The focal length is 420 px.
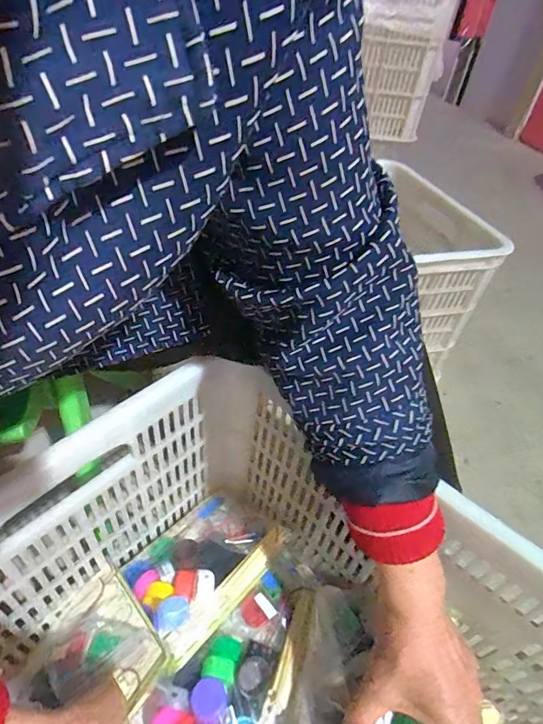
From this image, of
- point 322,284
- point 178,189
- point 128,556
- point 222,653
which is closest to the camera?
point 178,189

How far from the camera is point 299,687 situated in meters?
0.389

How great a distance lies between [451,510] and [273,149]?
29.8cm

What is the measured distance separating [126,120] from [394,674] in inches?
14.98

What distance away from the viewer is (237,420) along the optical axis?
0.493m

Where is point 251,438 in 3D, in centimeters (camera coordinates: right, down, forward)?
(-2.5, 9.3, 51.3)

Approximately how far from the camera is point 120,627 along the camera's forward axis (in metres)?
0.418

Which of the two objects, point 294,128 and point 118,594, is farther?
point 118,594

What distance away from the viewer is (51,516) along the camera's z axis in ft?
1.209

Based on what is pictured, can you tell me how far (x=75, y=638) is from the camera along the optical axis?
41.7cm

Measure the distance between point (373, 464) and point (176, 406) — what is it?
0.698ft

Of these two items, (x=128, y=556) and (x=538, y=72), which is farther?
(x=538, y=72)

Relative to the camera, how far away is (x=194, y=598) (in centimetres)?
44.2

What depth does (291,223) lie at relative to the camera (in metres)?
0.227

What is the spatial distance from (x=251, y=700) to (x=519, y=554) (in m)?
0.275

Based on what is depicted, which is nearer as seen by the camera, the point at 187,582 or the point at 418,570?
the point at 418,570

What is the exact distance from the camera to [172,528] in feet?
1.756

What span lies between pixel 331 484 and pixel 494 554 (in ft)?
0.465

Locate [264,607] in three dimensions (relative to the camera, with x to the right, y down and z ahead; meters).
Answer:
(-0.007, 0.261, 0.450)

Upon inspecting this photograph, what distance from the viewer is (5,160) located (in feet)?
0.388

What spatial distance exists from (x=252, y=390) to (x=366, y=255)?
0.240 m

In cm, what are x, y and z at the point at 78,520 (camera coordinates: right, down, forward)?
(-18.0, 14.8, 39.4)

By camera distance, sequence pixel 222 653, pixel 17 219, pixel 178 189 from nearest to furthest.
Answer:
pixel 17 219, pixel 178 189, pixel 222 653
